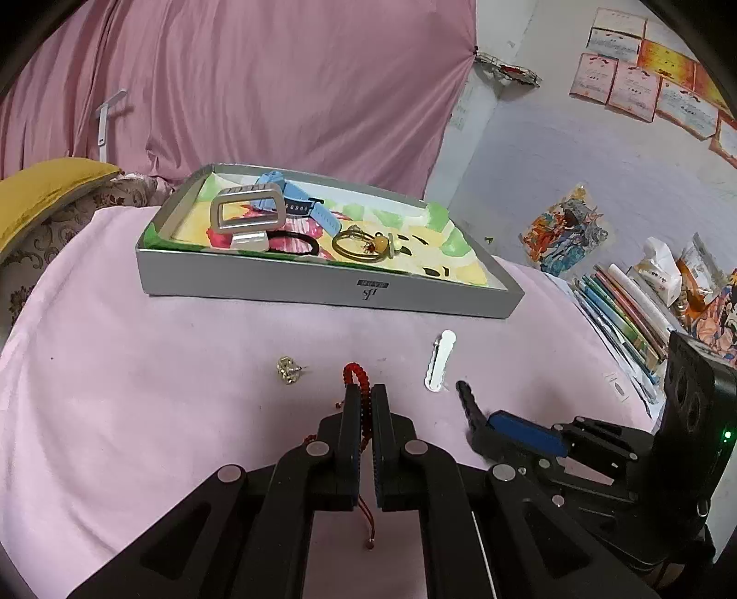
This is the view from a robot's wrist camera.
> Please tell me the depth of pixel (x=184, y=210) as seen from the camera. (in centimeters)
Estimated at 22.9 cm.
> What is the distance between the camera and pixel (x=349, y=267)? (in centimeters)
Around 18.3 cm.
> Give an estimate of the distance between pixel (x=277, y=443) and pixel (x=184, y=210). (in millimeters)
Around 245 mm, point to point.
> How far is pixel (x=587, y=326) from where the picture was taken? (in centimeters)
Estimated at 38.9 cm.
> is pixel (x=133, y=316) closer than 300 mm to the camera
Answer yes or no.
Yes
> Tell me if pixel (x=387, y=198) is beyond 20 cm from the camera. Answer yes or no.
Yes
